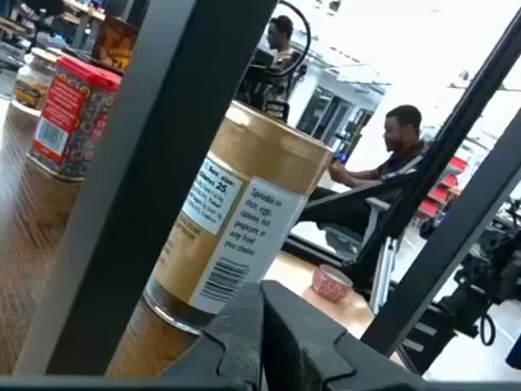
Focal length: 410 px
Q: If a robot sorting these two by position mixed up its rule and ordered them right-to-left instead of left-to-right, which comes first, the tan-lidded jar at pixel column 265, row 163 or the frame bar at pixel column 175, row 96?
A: The tan-lidded jar
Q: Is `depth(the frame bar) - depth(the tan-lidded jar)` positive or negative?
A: Negative
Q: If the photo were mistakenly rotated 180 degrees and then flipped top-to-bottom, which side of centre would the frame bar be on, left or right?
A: Right
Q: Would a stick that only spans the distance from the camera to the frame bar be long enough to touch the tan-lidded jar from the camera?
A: No
